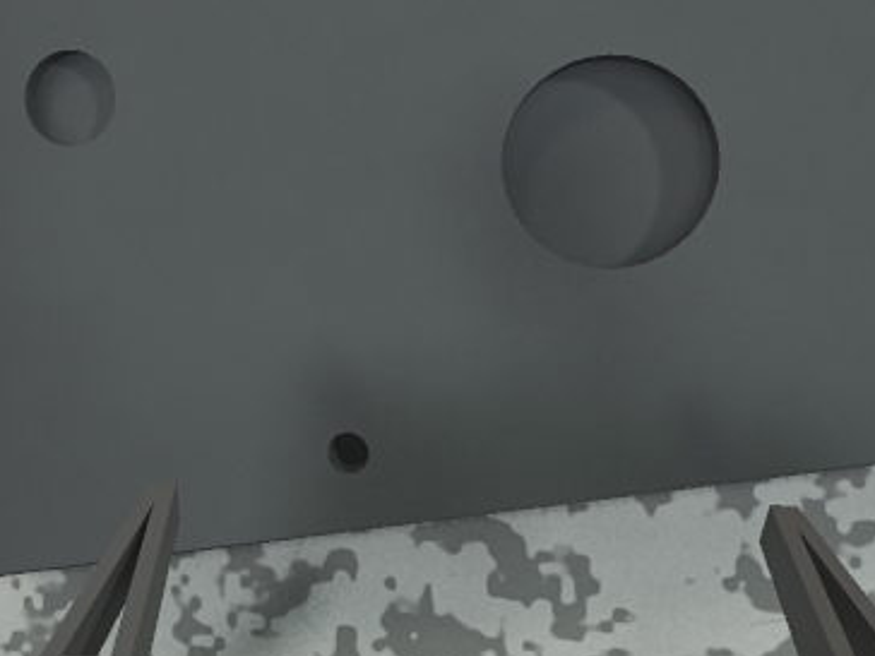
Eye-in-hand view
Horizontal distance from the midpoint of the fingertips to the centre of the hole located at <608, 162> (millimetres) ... 38
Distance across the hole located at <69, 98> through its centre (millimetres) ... 13
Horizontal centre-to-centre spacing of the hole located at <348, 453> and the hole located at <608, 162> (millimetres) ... 50
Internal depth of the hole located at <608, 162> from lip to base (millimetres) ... 6
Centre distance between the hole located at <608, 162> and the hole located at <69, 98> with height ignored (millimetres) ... 71
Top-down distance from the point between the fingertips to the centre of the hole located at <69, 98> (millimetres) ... 71
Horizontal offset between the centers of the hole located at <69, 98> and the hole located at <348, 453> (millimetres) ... 60
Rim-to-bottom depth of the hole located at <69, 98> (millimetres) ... 3
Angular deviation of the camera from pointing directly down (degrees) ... 9
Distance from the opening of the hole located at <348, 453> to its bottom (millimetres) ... 5
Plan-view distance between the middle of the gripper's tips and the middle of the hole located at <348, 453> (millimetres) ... 18
